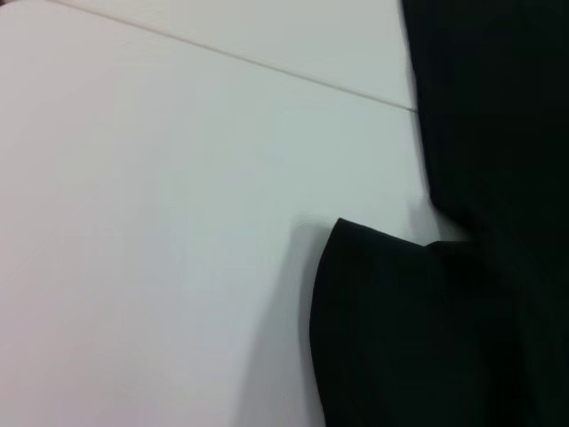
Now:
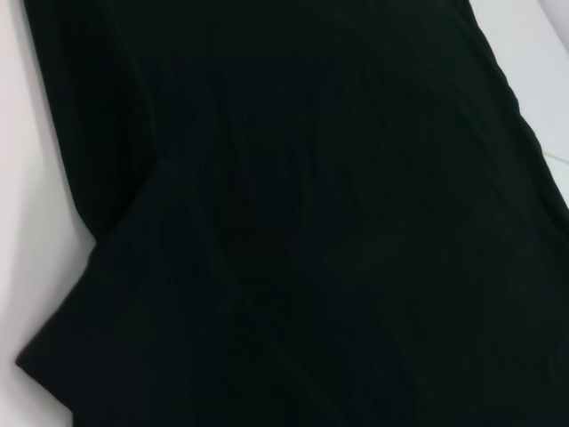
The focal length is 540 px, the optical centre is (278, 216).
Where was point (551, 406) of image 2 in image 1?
out of view
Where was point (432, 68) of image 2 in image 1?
out of view
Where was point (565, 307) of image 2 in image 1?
out of view
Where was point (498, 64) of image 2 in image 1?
out of view
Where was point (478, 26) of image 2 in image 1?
out of view
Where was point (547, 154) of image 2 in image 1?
out of view
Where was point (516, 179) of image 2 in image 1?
out of view
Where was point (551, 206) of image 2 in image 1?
out of view
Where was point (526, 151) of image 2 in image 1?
out of view
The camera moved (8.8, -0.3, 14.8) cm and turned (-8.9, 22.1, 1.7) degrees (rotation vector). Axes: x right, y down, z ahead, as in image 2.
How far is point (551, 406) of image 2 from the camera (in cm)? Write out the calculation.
Same point in image 1: out of view, so can't triangulate
Estimated depth ≈ 33.9 cm
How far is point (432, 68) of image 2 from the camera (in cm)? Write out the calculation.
Same point in image 1: out of view, so can't triangulate
Estimated depth ≈ 47.7 cm
